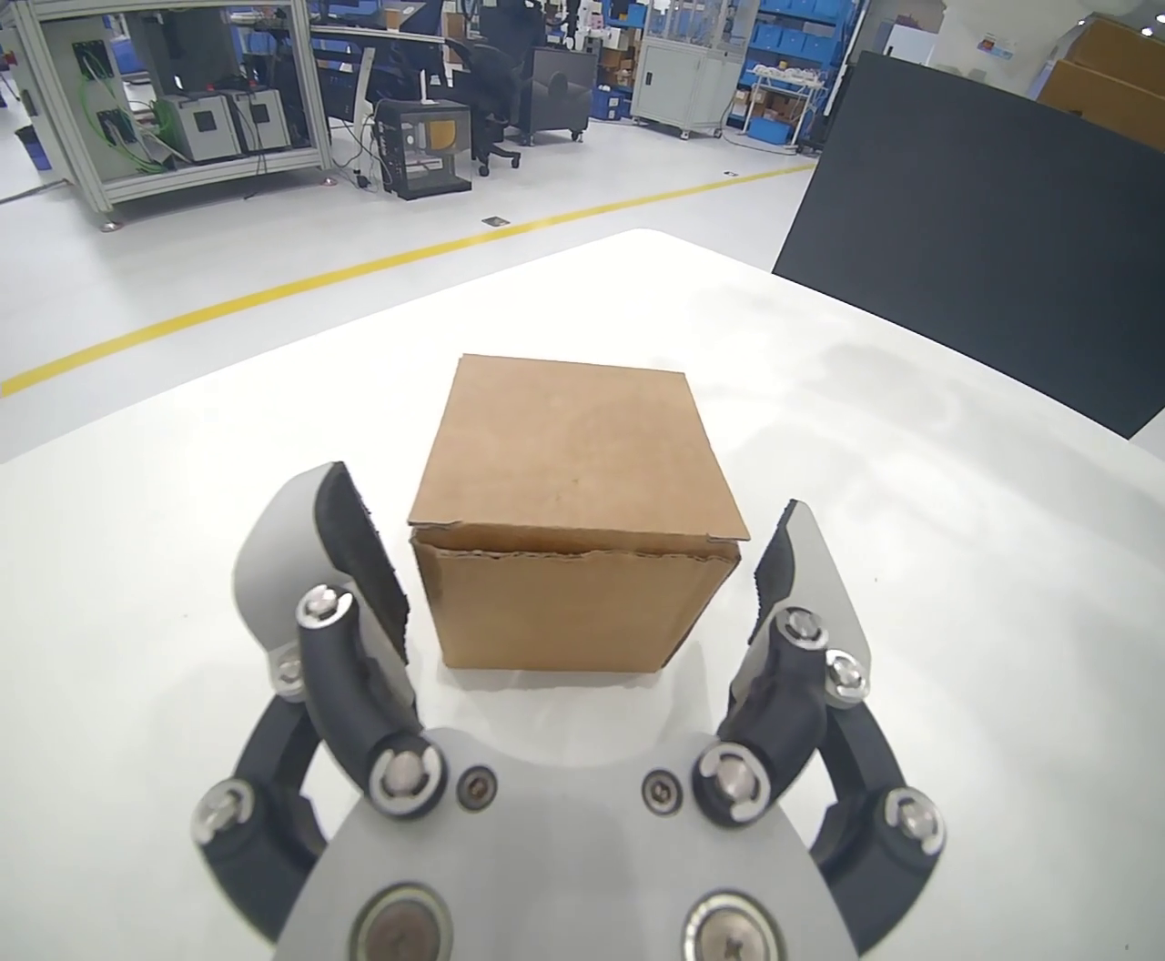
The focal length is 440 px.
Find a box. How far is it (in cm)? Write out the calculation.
Position in the image: (576, 521)
Endpoints: (413, 509), (742, 520)
Span in pixels = sqrt((742 - 413)^2 + (520 - 509)^2) = 329 px
Physical span: about 8.0 cm
Depth = focal length * physical span / span in pixels = 440 * 8.0 / 329 = 10.7 cm
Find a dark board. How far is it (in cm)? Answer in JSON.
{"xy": [972, 215], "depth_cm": 67.9}
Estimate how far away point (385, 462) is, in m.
0.227
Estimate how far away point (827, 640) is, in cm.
7.9
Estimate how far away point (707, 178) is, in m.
3.646
